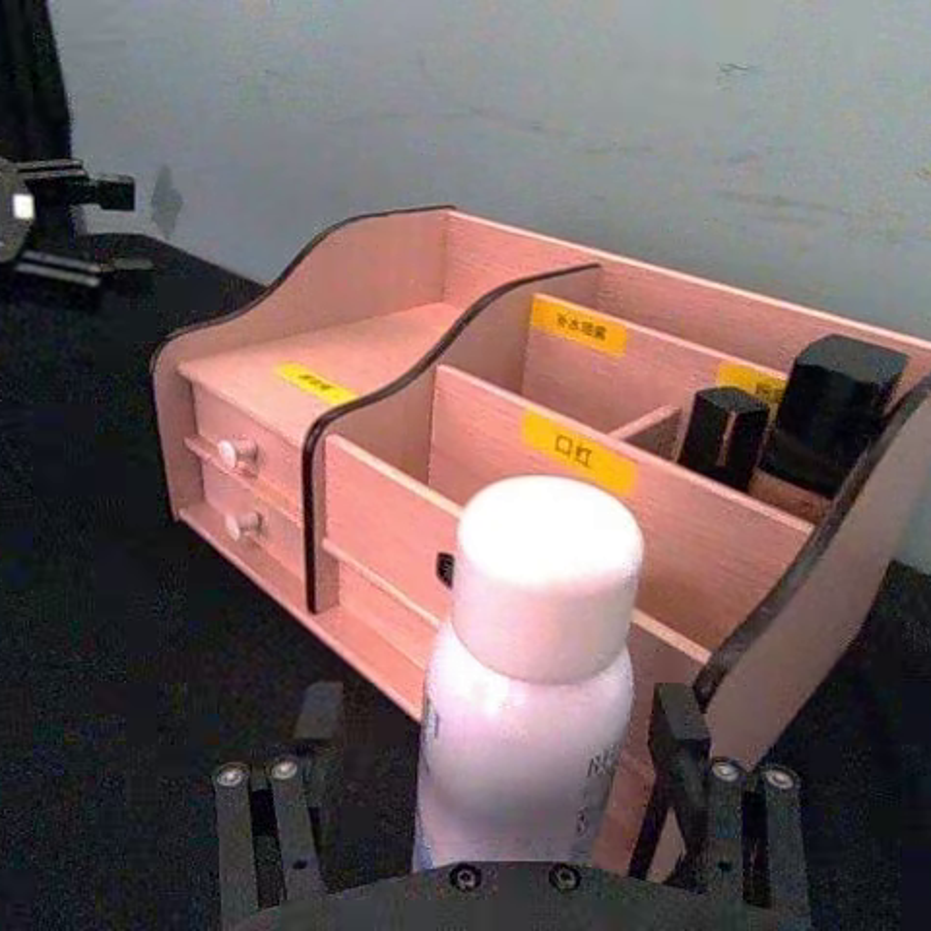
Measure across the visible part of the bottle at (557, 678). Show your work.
True size ≈ 4.1 cm
Opposite edges: (428, 669), (631, 684)
Size in pixels = √((631 − 428)² + (684 − 669)²) = 204 px
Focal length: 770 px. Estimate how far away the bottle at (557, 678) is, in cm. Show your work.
Depth = focal length × true size ÷ size in pixels = 770 × 4.1 ÷ 204 = 15.5 cm
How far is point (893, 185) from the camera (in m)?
0.36
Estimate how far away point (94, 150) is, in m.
0.90
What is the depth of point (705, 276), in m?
0.44
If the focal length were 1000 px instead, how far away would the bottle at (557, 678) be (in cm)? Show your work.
Depth = focal length × true size ÷ size in pixels = 1000 × 4.1 ÷ 204 = 20.1 cm
